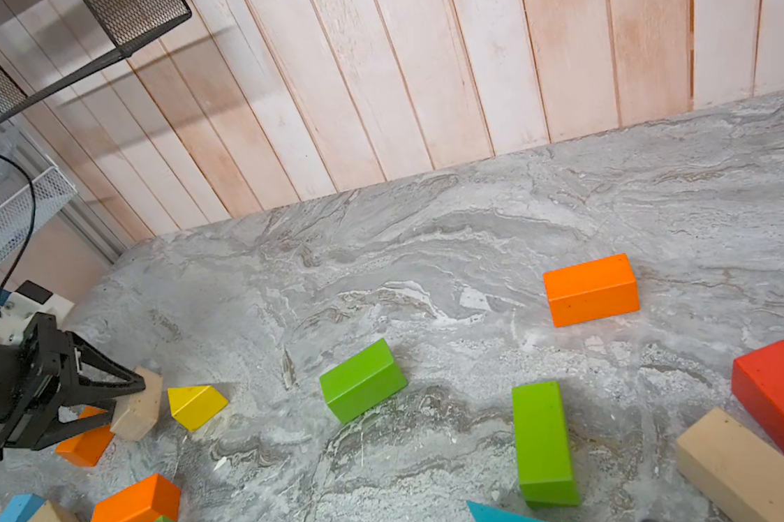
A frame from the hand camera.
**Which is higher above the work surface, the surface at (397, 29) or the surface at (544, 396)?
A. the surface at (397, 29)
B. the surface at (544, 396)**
A.

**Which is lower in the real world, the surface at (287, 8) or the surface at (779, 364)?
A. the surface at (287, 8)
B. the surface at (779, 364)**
B.

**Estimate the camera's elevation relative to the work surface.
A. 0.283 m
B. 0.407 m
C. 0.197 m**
A.

